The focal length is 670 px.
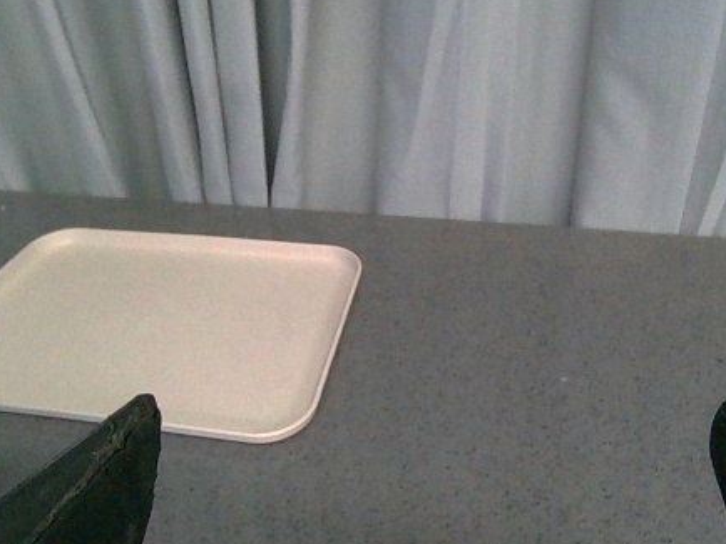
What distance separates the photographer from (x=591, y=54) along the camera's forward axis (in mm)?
537

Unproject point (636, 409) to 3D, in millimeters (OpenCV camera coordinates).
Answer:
(175, 88, 420)

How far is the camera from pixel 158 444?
0.101 meters

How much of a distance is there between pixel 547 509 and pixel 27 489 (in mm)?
333

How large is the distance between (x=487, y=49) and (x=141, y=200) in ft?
1.258

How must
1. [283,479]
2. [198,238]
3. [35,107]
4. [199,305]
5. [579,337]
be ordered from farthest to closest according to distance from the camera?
1. [35,107]
2. [198,238]
3. [199,305]
4. [579,337]
5. [283,479]

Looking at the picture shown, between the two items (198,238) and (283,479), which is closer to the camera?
(283,479)

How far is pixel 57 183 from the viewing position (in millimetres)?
731

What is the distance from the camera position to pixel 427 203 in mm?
632

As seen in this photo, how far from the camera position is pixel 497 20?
0.528m

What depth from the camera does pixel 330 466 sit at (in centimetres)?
39.1

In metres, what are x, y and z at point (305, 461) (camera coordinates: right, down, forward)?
(-0.034, 0.112, 0.396)

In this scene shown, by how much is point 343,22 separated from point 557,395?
1.162ft

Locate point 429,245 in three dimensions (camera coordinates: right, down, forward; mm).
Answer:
(60, -24, 601)

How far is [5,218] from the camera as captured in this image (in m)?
0.676

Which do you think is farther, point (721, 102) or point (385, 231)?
point (385, 231)

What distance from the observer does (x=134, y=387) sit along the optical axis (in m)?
0.455

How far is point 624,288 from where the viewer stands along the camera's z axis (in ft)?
1.742

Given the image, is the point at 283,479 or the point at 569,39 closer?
the point at 283,479

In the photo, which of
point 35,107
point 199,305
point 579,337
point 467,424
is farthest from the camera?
point 35,107

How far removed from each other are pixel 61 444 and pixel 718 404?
41.6 cm

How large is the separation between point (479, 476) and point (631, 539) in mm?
86

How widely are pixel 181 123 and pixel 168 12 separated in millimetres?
101
